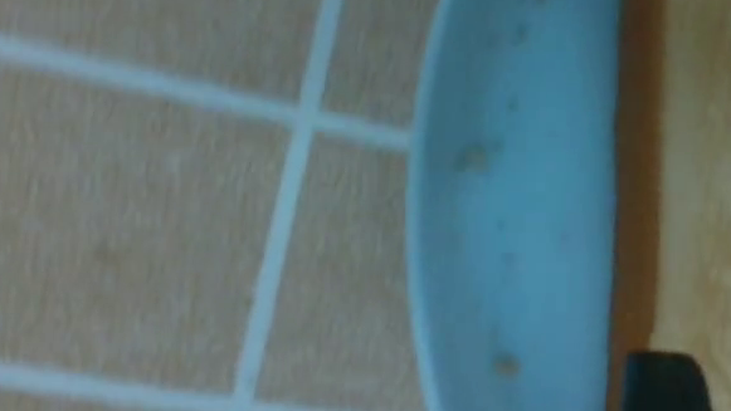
From the lens, the spot at pixel 257,324 is about 16.2 cm away.
The distance separating the spot at pixel 262,185 and the spot at pixel 257,324 is roughly 1.9 cm.
Looking through the camera, the spot at pixel 291,391 is about 16.3 cm away.
The estimated depth of the spot at pixel 262,185 from the camera is 16.3 cm.
The segment joining the spot at pixel 152,122 and the spot at pixel 668,306 has a length of 7.5 cm.
Taking depth into account, the spot at pixel 291,391 and the spot at pixel 175,18 are 5.4 cm apart.
